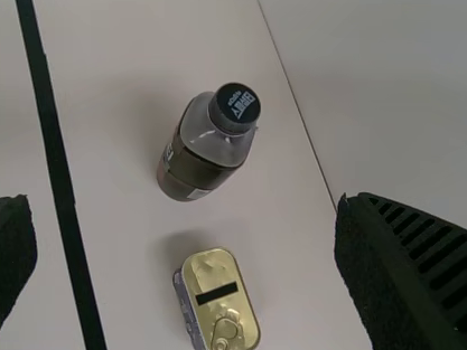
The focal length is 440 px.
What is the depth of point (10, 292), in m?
0.102
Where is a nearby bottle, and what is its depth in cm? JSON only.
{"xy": [194, 164], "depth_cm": 39.1}
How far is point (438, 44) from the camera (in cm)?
40.0
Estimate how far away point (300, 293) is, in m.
0.494
